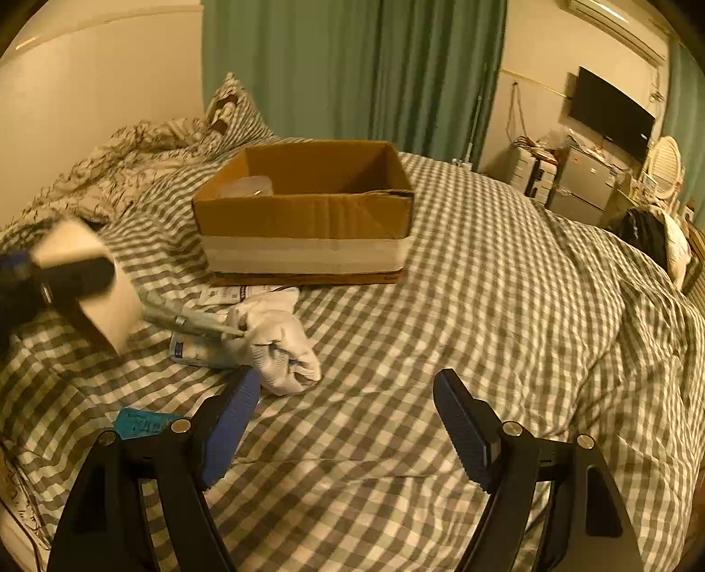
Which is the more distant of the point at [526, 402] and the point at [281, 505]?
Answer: The point at [526, 402]
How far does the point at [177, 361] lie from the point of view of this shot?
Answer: 0.224 m
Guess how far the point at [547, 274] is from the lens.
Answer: 0.345 m
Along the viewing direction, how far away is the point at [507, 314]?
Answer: 0.289 m
